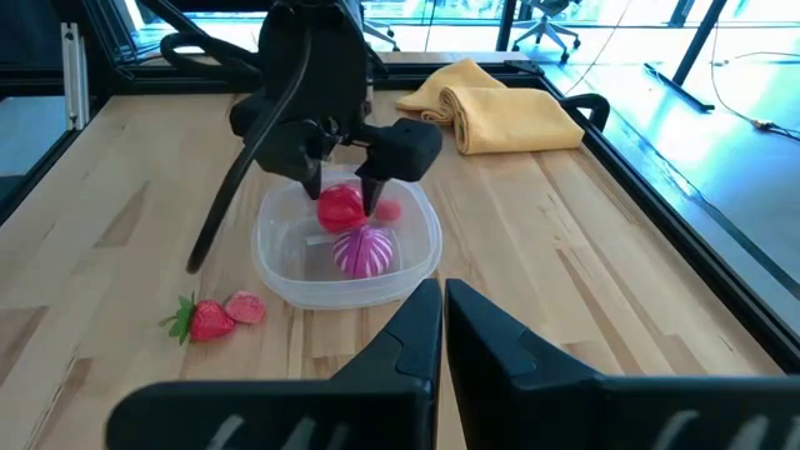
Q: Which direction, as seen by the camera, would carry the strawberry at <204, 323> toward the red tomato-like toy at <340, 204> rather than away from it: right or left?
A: right
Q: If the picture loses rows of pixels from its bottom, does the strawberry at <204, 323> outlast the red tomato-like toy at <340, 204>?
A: no
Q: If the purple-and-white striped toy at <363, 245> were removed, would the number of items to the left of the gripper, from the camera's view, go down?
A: yes
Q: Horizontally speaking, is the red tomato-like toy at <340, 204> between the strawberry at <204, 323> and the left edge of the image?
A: no
